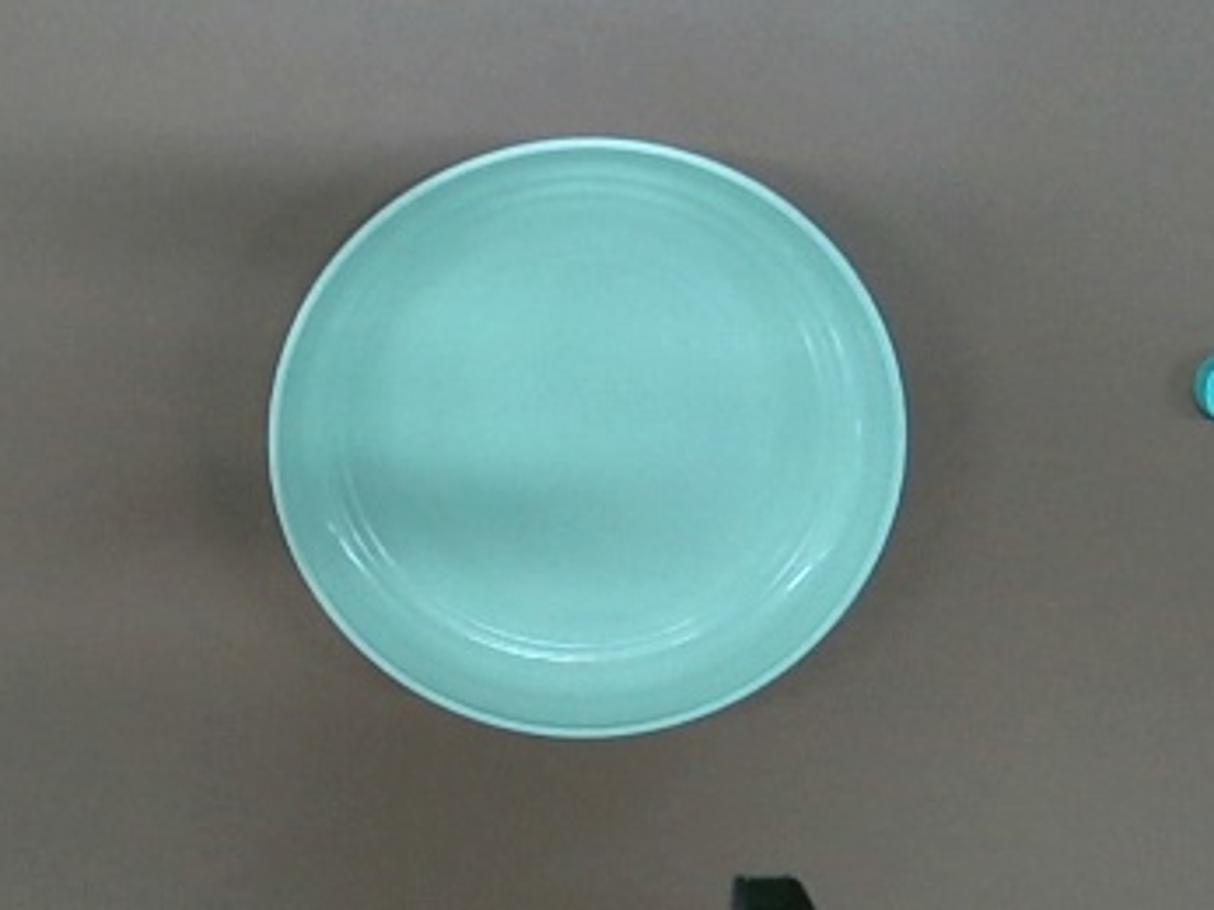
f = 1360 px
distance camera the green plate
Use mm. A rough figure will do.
441
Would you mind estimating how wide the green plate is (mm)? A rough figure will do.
196
